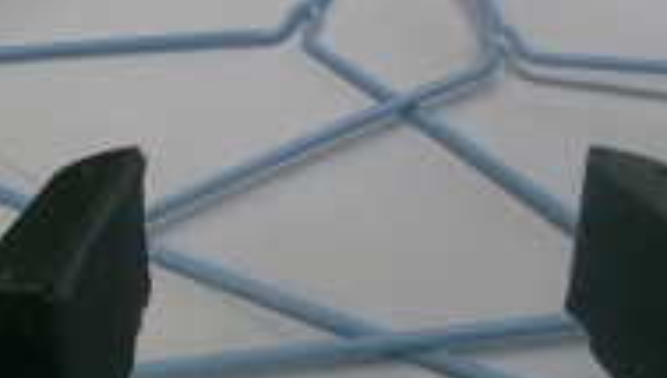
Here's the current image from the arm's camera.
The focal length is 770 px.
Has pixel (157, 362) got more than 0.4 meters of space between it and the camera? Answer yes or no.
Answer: no
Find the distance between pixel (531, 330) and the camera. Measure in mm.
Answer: about 197 millimeters
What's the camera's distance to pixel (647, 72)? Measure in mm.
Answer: about 253 millimeters
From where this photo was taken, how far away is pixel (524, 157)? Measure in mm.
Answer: about 237 millimeters
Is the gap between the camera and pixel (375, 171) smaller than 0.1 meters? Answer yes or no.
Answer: no
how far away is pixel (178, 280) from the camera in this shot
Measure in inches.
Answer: about 8.7 inches
